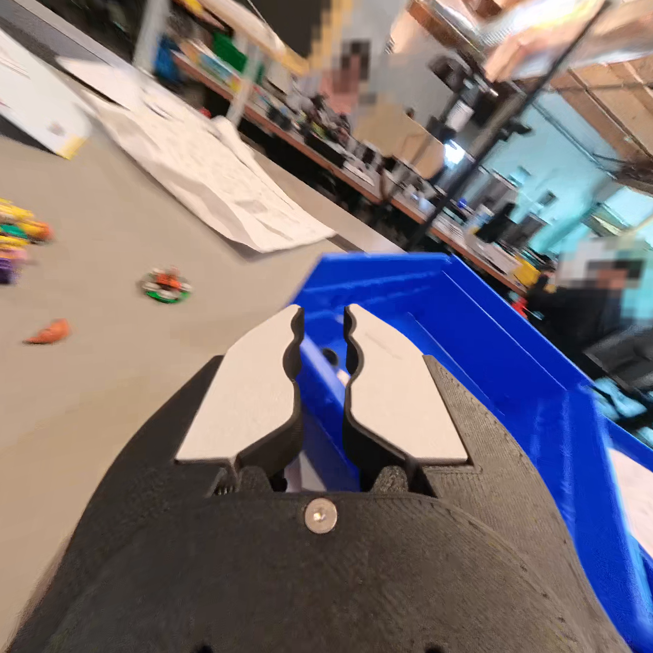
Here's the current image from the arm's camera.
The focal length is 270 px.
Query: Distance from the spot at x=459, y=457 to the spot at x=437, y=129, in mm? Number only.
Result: 3937
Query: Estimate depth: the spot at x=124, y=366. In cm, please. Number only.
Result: 16.7
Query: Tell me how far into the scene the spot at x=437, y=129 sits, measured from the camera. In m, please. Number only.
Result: 3.068
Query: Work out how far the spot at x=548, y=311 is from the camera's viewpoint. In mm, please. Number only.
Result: 1669
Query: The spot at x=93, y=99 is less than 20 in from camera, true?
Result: Yes
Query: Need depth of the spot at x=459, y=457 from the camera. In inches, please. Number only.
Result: 2.5
